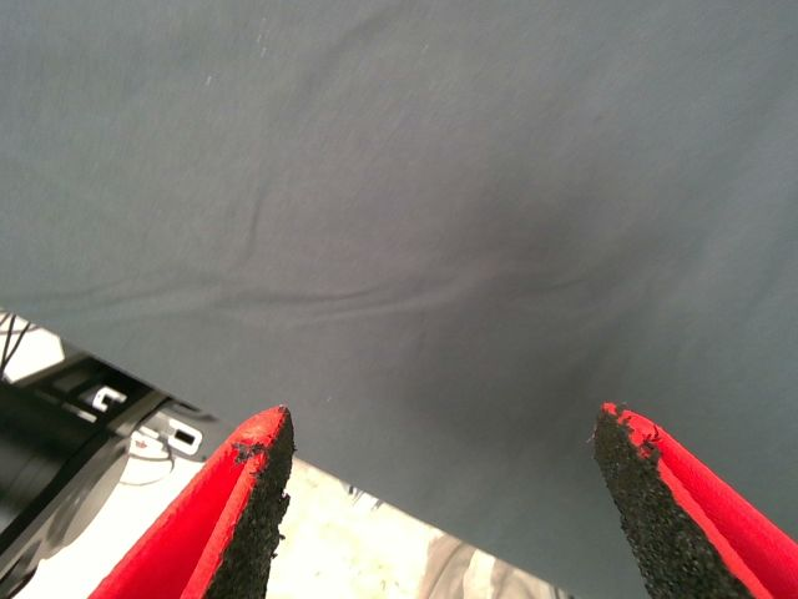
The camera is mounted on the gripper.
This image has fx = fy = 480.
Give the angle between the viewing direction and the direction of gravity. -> 22°
